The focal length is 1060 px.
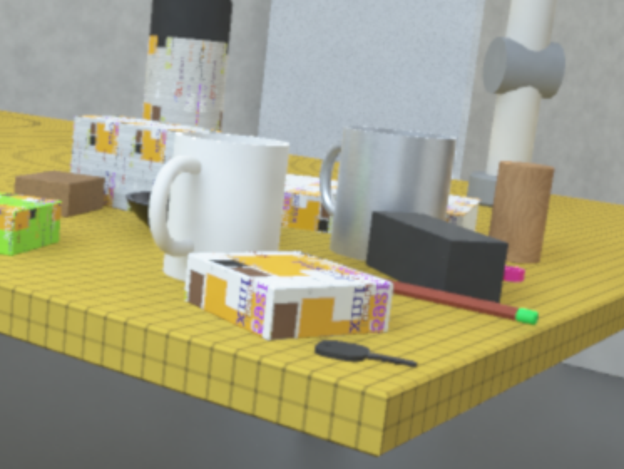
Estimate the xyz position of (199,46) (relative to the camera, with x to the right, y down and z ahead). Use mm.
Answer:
(-102, -171, 966)

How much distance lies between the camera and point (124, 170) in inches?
35.39

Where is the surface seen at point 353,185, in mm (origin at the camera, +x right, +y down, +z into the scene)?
(30, -36, 789)

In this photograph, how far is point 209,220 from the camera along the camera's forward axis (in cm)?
63.4

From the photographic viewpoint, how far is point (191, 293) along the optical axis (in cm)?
58.4

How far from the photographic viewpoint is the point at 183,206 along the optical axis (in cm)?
64.2

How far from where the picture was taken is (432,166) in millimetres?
781

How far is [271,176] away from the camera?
64.3 centimetres

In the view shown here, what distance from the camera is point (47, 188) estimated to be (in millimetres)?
830

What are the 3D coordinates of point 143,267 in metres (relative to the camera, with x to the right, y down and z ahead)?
(-0.108, 0.021, 0.672)

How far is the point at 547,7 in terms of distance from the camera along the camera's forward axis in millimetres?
1207

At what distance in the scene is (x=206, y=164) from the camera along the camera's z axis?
0.631 metres

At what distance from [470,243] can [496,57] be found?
0.607 meters

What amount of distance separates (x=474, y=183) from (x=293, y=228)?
1.293 feet
